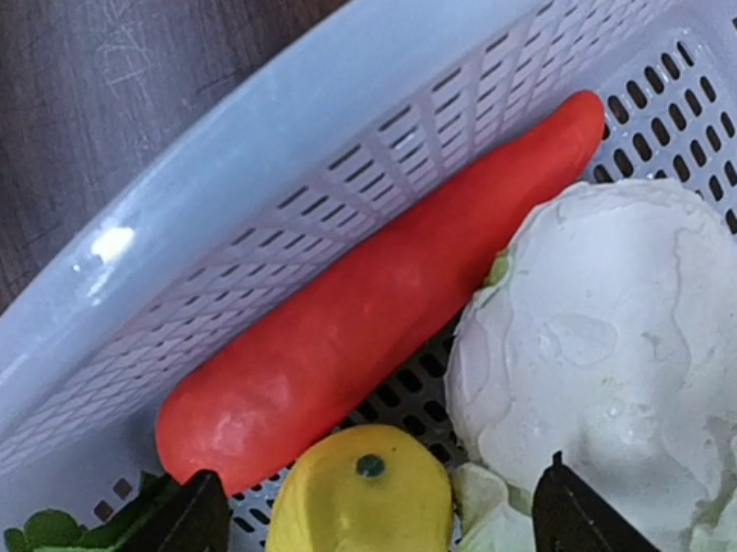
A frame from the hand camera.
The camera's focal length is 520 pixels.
If a printer prints this photo starting from its top edge, which of the lemon or the red pepper at (296,371) gets printed first? the red pepper
Treating the picture as a map oriented with north at the top, which is further south: the lemon or the red pepper at (296,371)? the lemon
